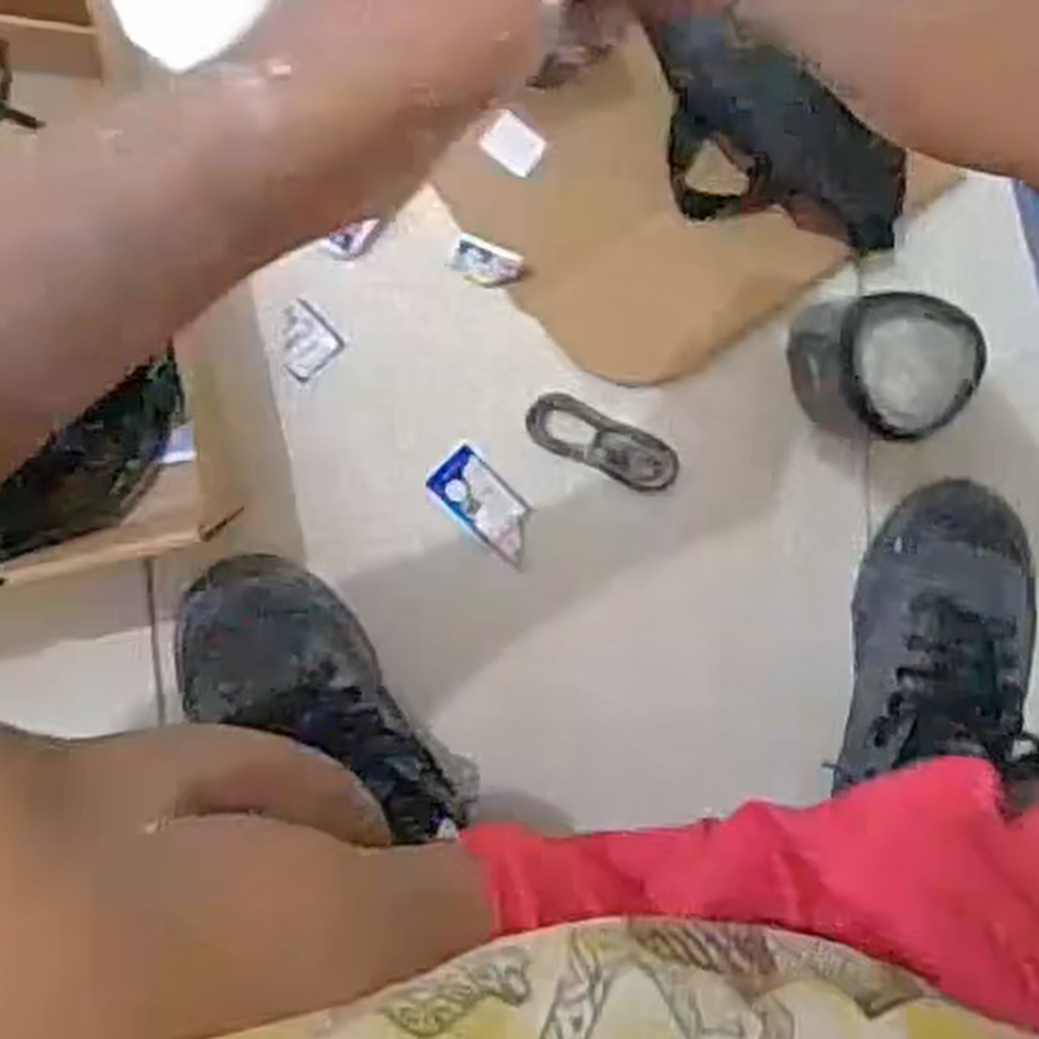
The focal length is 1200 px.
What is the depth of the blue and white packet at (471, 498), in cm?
69.8
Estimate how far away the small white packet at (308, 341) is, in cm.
67.2
